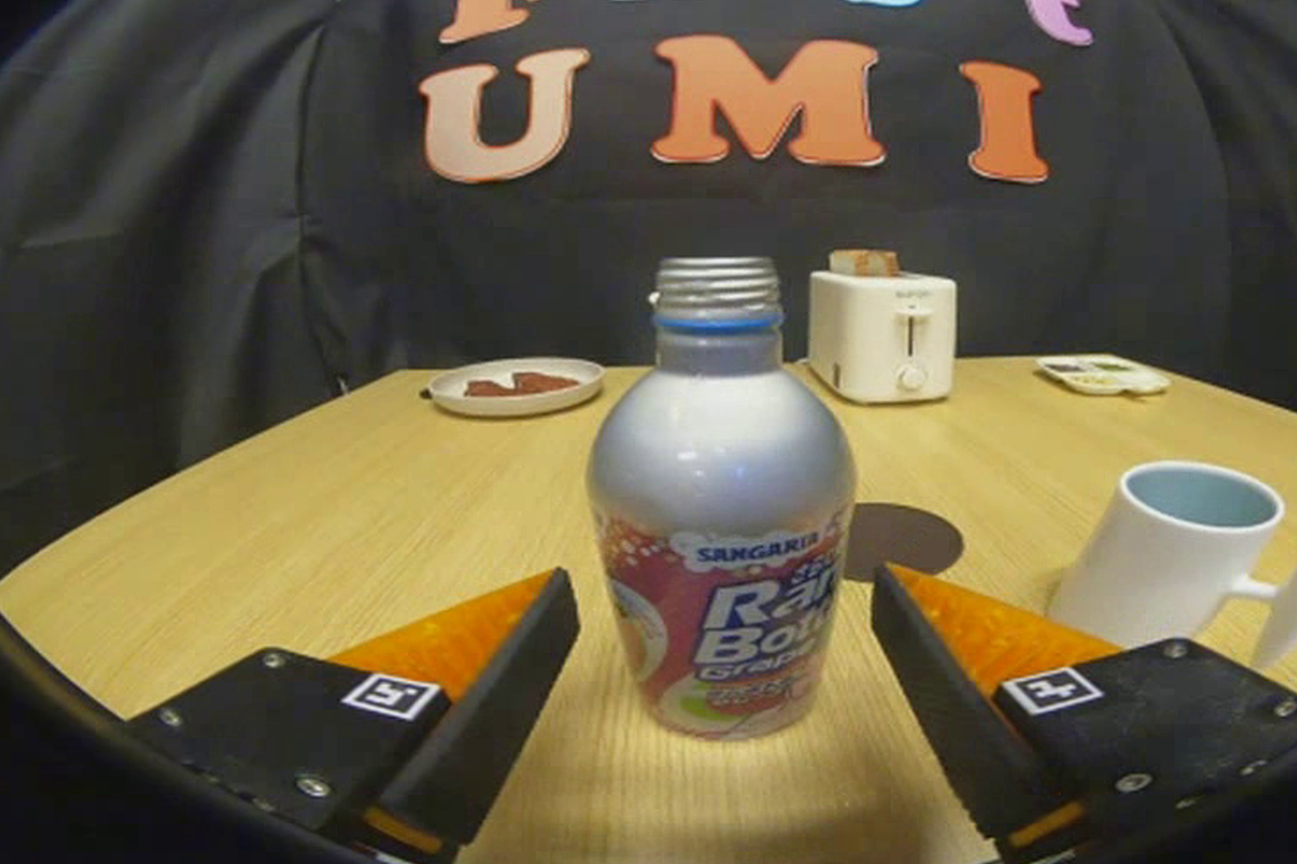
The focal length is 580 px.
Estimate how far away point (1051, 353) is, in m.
0.80
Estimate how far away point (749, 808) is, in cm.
13.1
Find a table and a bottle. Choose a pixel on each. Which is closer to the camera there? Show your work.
Table: pixel (304, 533), depth ≈ 29.4 cm
Bottle: pixel (721, 517), depth ≈ 12.3 cm
Comparison: 12.3 < 29.4
Answer: bottle
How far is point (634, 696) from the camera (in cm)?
18.6
